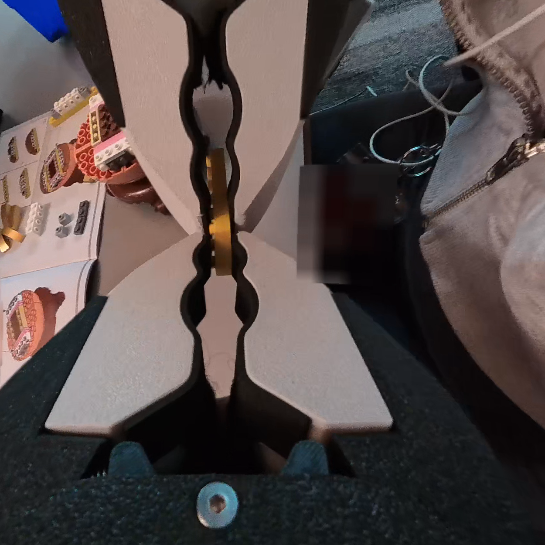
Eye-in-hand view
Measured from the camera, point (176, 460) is 0.202 m away.
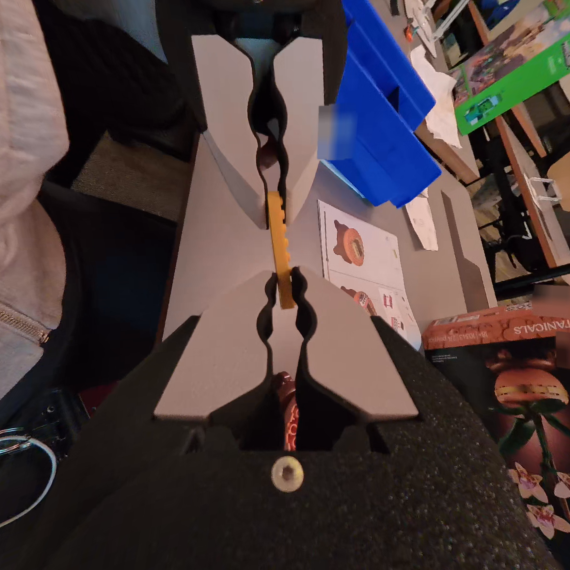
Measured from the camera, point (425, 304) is 0.438 m away.
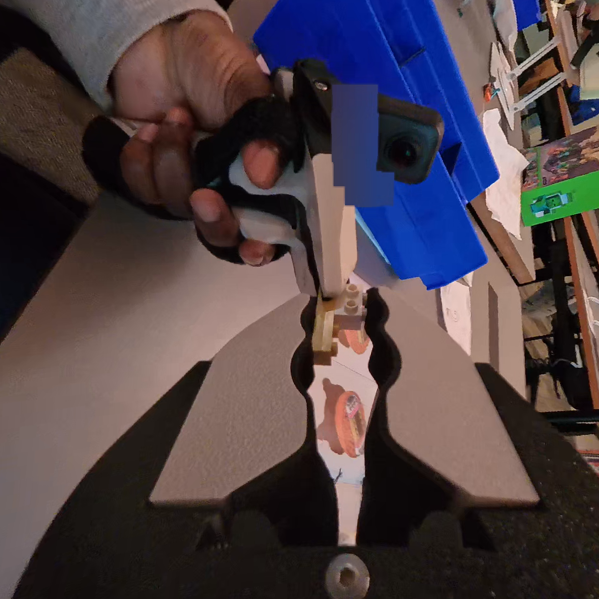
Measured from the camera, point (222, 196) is 0.172 m away.
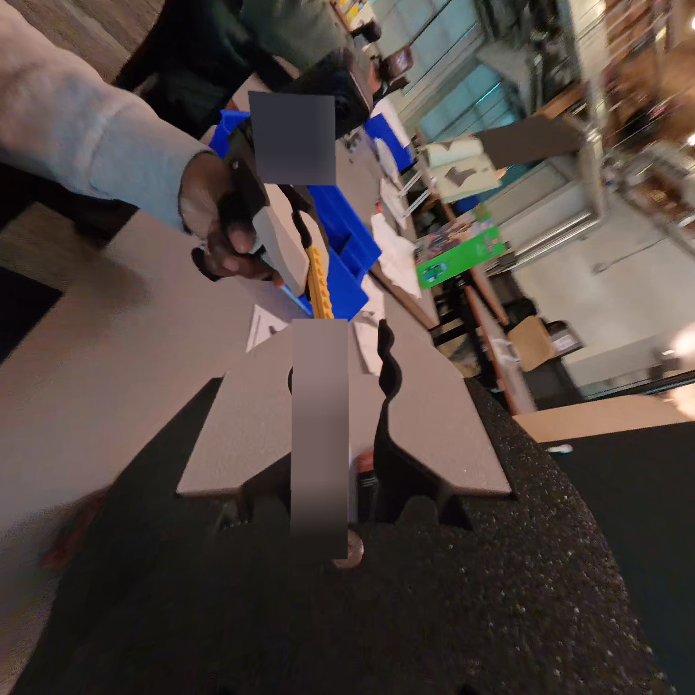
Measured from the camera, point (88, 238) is 0.929 m away.
